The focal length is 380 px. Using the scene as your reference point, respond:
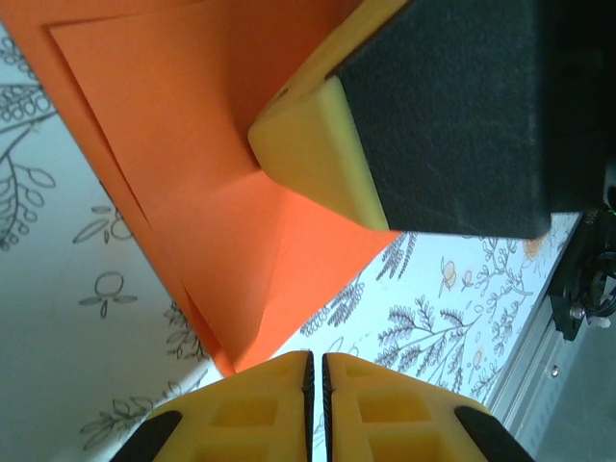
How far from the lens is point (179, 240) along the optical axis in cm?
9.2

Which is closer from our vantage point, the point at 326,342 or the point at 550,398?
the point at 326,342

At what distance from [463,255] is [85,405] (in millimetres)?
166

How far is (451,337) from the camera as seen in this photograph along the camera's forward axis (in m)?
0.190

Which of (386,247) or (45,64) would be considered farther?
(386,247)

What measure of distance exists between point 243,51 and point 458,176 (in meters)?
0.064

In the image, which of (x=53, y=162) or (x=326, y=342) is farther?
(x=326, y=342)

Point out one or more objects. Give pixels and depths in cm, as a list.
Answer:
- orange paper (193, 173): 9.3 cm

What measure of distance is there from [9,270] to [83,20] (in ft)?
0.168

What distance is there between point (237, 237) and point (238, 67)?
4.4 cm

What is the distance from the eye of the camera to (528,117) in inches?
2.48

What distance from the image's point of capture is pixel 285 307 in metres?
0.117

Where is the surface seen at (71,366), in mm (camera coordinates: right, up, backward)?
(-52, -29, -80)

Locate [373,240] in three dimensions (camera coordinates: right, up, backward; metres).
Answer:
(0.023, -0.003, -0.141)

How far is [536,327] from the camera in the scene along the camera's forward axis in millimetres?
273

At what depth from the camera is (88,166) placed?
7.8 cm

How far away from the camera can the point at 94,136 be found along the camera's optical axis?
7.8 centimetres

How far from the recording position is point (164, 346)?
0.093m
